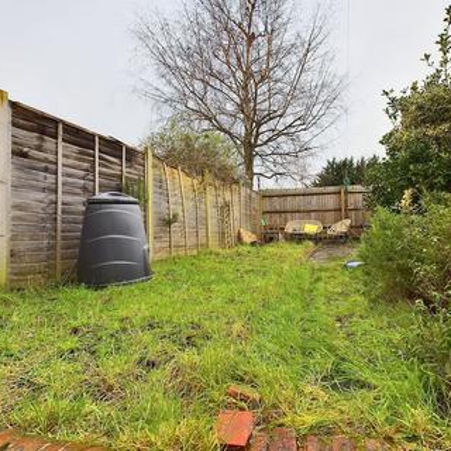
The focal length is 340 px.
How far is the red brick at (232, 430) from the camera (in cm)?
112.7
